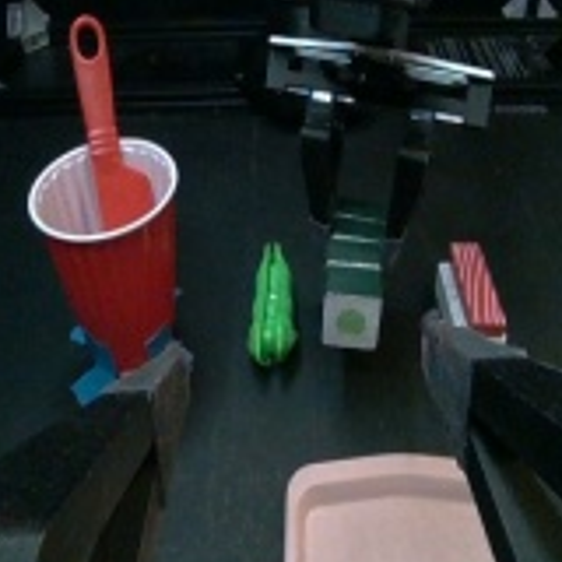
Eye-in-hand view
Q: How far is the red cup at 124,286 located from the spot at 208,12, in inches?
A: 24.4 inches
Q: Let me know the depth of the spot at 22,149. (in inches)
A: 25.7 inches
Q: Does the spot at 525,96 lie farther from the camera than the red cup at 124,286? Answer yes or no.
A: yes
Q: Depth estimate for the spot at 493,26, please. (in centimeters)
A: 82.5 centimeters
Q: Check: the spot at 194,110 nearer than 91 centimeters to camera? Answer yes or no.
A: yes
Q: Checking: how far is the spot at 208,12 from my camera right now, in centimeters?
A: 90.2 centimeters
